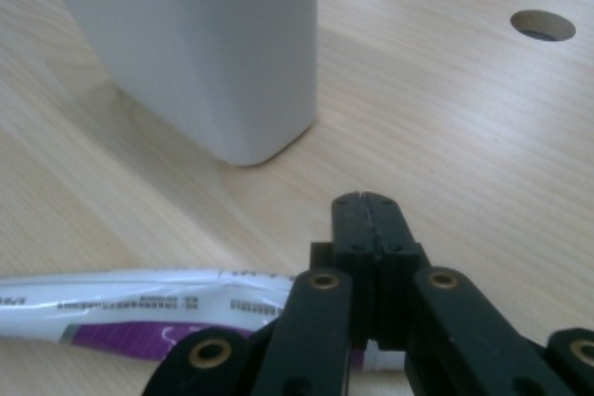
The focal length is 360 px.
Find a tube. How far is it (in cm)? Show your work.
Pixel: (127, 317)
Edges: (136, 269), (136, 357)
Size in pixels = 357 - 269 = 88 px
Actual size ≈ 3.1 cm
Depth = focal length × actual size / size in pixels = 360 × 3.1 / 88 = 12.7 cm
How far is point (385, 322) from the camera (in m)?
0.078
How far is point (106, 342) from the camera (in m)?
0.124
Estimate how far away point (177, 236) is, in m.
0.171
